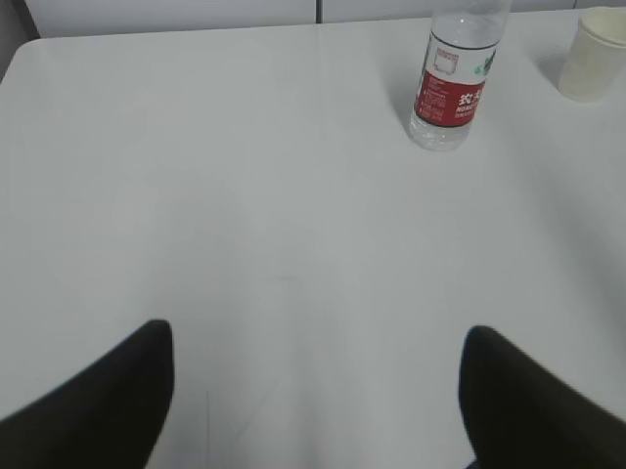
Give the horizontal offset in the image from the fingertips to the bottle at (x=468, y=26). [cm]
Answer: 11.8 cm right.
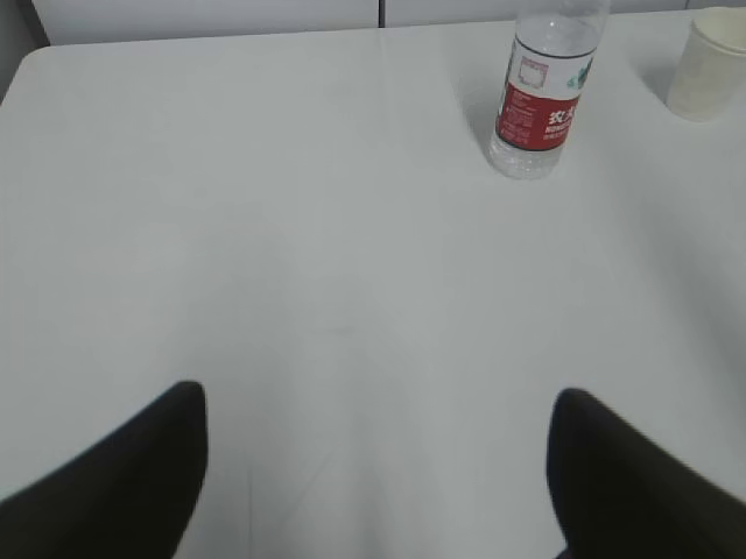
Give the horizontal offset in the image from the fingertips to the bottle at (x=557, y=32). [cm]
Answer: 11.8 cm right.
